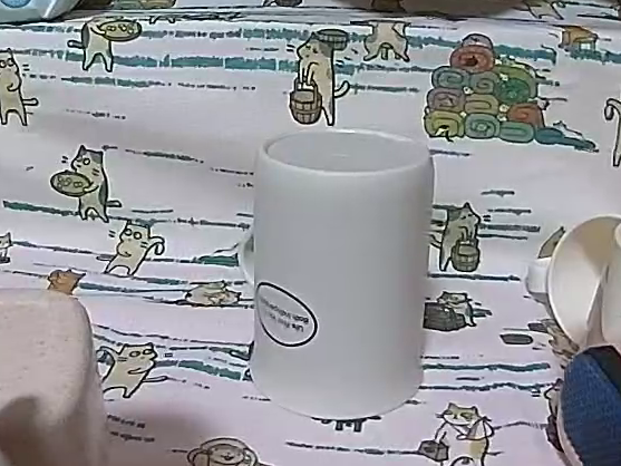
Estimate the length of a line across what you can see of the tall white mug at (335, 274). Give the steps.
Actual span: about 7.8 cm
Edge pixels: (246, 270), (427, 279)
Span in pixels = sqrt((427 - 246)^2 + (279 - 270)^2) = 181 px
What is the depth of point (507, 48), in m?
0.383
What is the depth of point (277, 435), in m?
0.270
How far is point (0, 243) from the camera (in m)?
0.447
